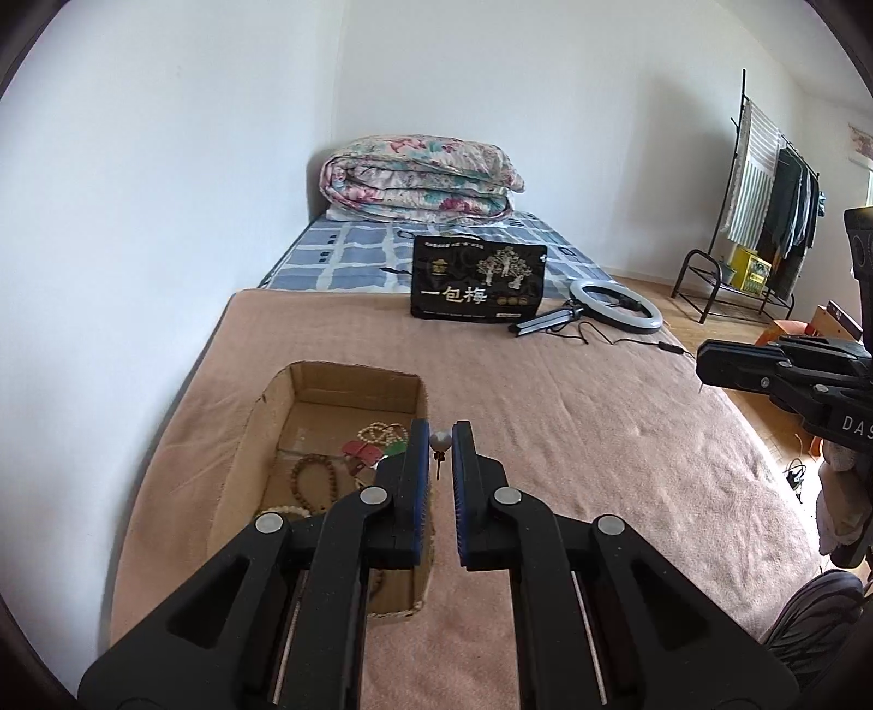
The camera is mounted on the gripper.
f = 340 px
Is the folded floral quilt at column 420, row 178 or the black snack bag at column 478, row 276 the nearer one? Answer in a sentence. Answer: Comparing the folded floral quilt at column 420, row 178 with the black snack bag at column 478, row 276, the nearer to the camera is the black snack bag.
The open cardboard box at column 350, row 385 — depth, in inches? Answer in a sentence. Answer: From the viewpoint of this photo, the open cardboard box at column 350, row 385 is 15 inches away.
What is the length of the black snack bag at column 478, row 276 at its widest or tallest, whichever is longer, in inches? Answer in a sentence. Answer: At its longest, the black snack bag at column 478, row 276 measures roughly 9 inches.
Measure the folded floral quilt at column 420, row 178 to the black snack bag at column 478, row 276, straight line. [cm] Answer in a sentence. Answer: The distance of the folded floral quilt at column 420, row 178 from the black snack bag at column 478, row 276 is about 72 centimetres.
